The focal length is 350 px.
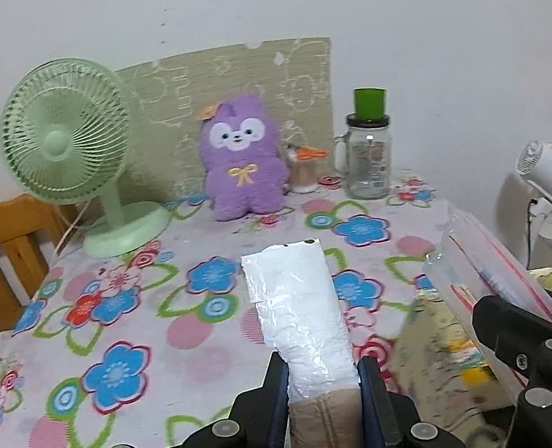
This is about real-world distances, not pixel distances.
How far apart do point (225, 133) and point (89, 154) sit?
0.23 meters

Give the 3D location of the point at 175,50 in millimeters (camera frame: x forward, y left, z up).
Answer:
(578, 195, 328)

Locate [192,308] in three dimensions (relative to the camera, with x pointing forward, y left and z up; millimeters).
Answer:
(396, 101, -97)

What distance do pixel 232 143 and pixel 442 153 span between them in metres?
0.47

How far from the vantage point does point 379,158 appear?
557mm

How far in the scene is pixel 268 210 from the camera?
0.58 meters

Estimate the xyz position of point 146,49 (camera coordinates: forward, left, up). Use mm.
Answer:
(568, 250, 333)

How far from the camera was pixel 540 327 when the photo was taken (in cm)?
8.0

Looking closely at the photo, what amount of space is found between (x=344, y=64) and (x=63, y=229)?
2.173 feet

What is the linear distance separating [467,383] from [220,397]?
211 millimetres

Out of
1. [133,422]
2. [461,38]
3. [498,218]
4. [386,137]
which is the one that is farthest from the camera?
[498,218]

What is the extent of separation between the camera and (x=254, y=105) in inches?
24.12

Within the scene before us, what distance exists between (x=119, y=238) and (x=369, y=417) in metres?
0.55

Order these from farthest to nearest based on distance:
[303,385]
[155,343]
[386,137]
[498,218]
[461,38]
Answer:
[498,218] > [461,38] > [386,137] > [155,343] > [303,385]

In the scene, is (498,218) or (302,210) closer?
(302,210)

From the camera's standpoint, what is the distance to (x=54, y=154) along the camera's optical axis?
40.4 cm

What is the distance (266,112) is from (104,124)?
11.54 inches

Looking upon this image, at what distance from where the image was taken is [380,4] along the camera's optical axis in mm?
565

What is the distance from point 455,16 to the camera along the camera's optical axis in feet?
1.88

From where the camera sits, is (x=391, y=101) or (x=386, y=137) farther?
(x=391, y=101)

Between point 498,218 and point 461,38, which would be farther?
point 498,218

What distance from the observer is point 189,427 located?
25.3 cm

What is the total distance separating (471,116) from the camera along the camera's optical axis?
0.68 meters
